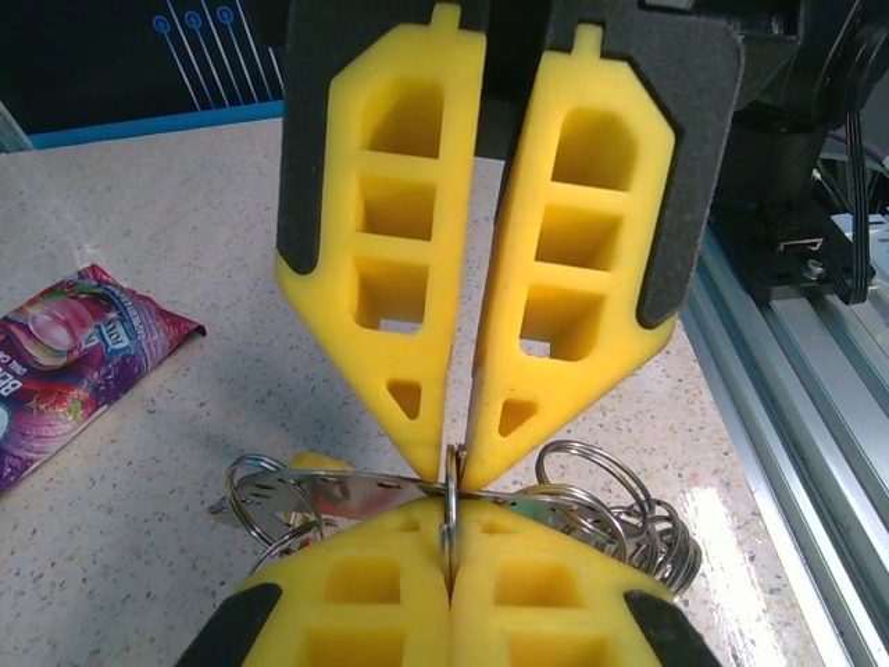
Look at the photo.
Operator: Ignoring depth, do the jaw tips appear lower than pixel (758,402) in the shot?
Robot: Yes.
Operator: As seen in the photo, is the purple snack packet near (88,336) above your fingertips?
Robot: Yes.
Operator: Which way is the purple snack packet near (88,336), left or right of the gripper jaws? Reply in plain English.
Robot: The lateral correction needed for the purple snack packet near (88,336) is to the left.
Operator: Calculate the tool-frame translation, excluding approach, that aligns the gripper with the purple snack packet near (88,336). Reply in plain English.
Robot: The alignment correction needed for the purple snack packet near (88,336) in the gripper frame is 228 millimeters to the left and 82 millimeters down.
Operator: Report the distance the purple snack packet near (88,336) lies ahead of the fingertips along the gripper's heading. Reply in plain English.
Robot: Depth-wise, along the approach, the purple snack packet near (88,336) lies in front of the fingers by 225 millimeters.
